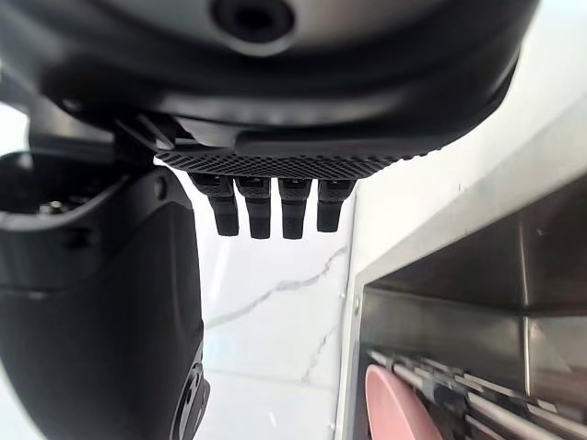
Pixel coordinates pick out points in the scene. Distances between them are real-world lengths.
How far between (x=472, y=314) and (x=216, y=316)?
41.3 cm

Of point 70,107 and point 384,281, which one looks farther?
point 384,281

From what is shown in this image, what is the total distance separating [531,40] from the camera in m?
0.177

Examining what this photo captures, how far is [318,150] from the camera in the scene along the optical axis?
65 mm

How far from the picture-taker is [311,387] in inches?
18.87

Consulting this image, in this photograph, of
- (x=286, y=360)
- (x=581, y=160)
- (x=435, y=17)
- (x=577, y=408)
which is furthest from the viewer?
(x=286, y=360)

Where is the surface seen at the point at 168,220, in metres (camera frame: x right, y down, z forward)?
(-0.028, 0.000, 0.063)

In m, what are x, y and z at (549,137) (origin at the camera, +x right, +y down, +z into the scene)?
(0.092, -0.029, 0.101)

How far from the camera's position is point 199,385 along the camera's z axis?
8.6 cm

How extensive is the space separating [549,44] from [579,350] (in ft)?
0.716

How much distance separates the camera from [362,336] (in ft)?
0.915

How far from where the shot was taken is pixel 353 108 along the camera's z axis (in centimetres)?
5.3

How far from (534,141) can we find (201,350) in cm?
14.4

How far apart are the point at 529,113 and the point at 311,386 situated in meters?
0.489

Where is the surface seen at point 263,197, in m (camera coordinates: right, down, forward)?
(-0.016, -0.011, 0.145)

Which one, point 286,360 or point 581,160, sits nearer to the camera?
point 581,160

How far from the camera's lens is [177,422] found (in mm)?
71

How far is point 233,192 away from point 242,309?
423 mm

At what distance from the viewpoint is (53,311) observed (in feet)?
0.144

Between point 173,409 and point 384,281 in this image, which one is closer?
point 173,409

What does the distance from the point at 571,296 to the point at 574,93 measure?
0.132 m

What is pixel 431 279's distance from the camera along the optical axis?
0.691 feet

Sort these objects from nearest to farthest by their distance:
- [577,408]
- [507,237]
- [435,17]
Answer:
[435,17] < [507,237] < [577,408]
